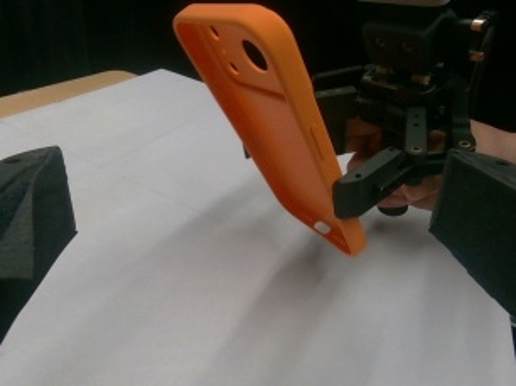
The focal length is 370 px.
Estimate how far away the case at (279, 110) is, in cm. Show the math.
True span ≈ 14.8 cm
Edge pixels: (215, 3), (362, 249)
Span in the image = sqrt((362 - 215)^2 + (249 - 3)^2) = 287 px
Depth = focal length * true span / span in the image = 370 * 14.8 / 287 = 19.1 cm
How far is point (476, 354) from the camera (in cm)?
22.1
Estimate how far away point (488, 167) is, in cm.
7.4
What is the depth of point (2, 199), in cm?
6.4
